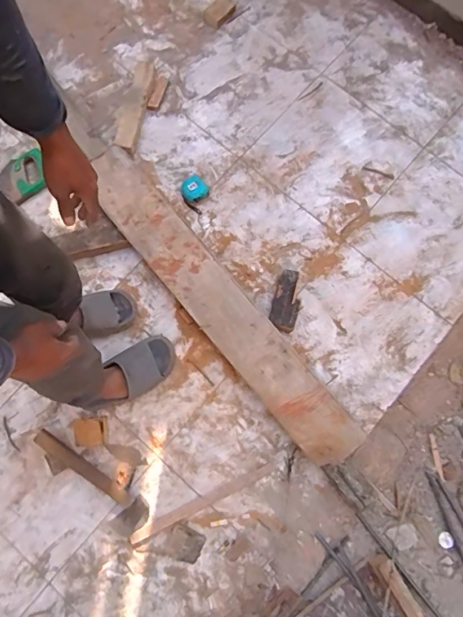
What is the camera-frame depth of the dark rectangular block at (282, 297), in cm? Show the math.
Edge pixels: (294, 270), (280, 331)
Actual span parallel to the image plane ≈ 17.5 cm
Span in pixels = √((294 - 280)² + (331 - 270)²) = 63 px
Focal length ≈ 440 px
Depth = focal length × actual span / span in pixels = 440 × 17.5 / 63 = 122.2 cm
